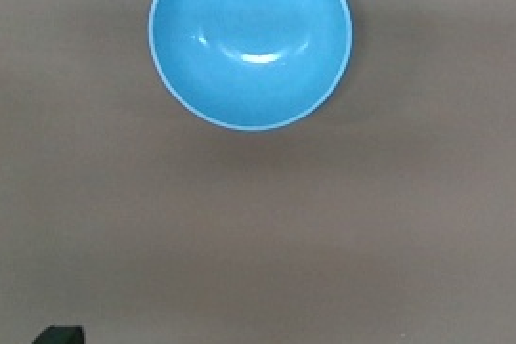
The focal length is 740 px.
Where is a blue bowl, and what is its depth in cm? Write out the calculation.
Position in the image: (249, 18)
Endpoints: (150, 31), (350, 31)
Span in the image = 350 - 150 = 200 px
True span ~ 13.5 cm
Depth = focal length * true span / span in the image = 740 * 13.5 / 200 = 50.0 cm
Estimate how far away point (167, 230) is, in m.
0.583
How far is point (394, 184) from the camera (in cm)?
58.3
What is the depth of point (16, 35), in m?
0.537
